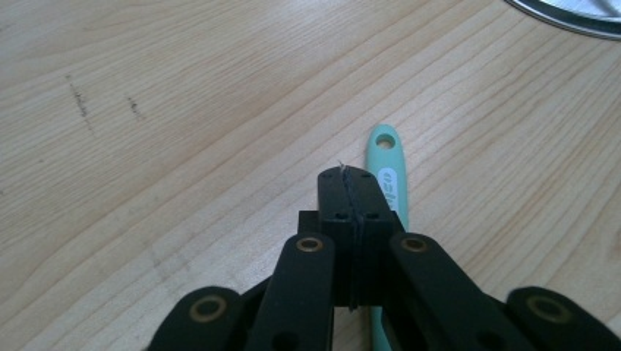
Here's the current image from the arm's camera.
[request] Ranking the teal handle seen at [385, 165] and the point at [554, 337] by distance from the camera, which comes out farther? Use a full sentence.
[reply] Of the teal handle seen at [385, 165] and the point at [554, 337], the one with the larger depth is the teal handle seen at [385, 165].
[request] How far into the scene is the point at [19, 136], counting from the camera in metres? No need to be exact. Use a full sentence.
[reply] The depth of the point at [19, 136] is 0.14 m.
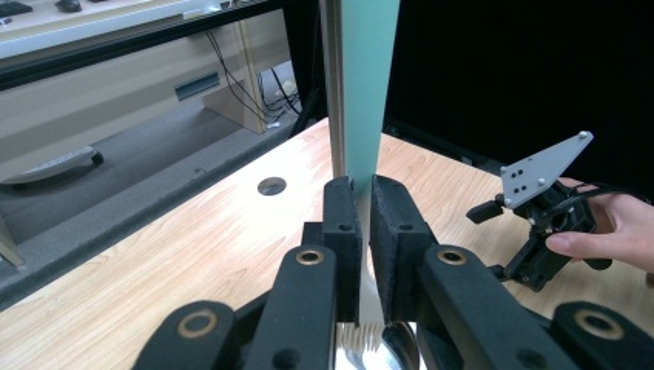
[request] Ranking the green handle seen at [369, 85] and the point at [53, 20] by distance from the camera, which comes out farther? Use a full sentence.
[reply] Of the green handle seen at [369, 85] and the point at [53, 20], the one with the larger depth is the point at [53, 20].
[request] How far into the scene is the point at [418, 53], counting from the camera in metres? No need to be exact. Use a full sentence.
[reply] The depth of the point at [418, 53] is 1.08 m.
